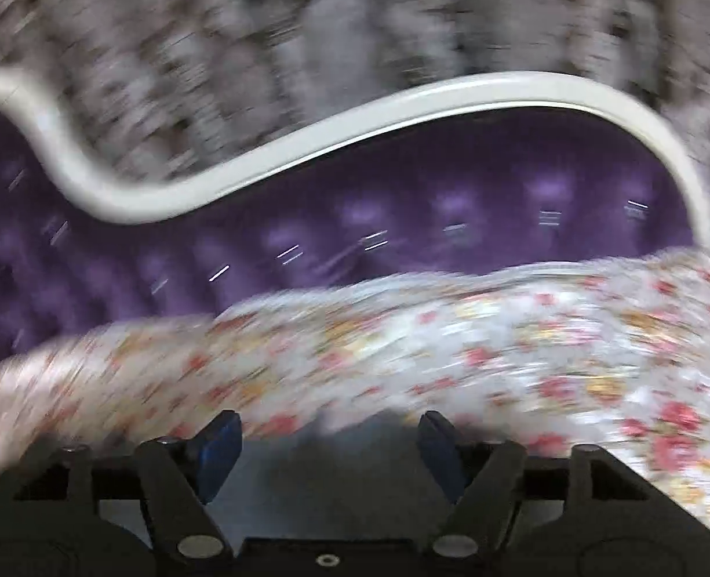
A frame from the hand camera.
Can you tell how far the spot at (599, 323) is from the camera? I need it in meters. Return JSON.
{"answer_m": 0.281}

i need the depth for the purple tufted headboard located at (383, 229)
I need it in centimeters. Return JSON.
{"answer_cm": 42.6}

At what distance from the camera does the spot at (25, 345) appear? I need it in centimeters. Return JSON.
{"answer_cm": 52.7}

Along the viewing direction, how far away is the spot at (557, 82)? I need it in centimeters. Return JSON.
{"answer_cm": 37.0}

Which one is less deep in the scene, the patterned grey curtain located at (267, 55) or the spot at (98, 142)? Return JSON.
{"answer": "patterned grey curtain located at (267, 55)"}

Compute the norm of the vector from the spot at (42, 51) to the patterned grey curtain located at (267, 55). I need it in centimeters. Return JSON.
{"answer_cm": 41.1}

